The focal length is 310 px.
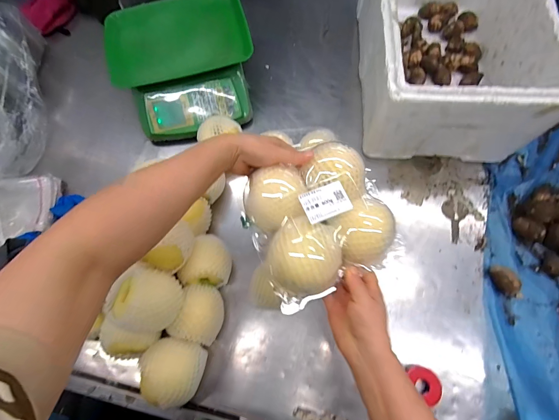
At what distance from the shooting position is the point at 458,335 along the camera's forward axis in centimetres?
52.4

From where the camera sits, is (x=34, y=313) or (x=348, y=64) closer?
(x=34, y=313)

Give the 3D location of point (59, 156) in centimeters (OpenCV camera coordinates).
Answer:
(-51.1, -12.6, 71.1)

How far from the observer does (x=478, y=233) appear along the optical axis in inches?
22.90

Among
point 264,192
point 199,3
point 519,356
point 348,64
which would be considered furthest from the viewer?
point 348,64

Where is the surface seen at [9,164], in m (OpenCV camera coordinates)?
(-0.562, -0.095, 0.635)

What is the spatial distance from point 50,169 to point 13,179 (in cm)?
8.2

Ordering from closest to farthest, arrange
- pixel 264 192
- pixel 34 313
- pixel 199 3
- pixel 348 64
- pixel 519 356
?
pixel 34 313
pixel 264 192
pixel 519 356
pixel 199 3
pixel 348 64

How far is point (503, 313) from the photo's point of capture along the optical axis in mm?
528

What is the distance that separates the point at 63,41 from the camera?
2.549ft

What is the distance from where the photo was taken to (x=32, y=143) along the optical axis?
67.4 cm

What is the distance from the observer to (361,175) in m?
0.422

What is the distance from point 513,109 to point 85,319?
610mm

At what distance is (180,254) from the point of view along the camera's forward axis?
451mm

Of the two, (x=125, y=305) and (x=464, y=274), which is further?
(x=464, y=274)

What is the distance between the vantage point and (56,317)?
0.763 feet

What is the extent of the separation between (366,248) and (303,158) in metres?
0.145

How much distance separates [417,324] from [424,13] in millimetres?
698

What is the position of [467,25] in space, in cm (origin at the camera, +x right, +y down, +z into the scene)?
(44.1, -43.3, 71.3)

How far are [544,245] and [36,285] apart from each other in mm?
748

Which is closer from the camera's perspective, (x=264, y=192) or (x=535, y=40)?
(x=264, y=192)

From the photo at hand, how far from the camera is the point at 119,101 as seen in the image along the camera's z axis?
25.71 inches

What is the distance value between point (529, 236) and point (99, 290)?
67.6cm
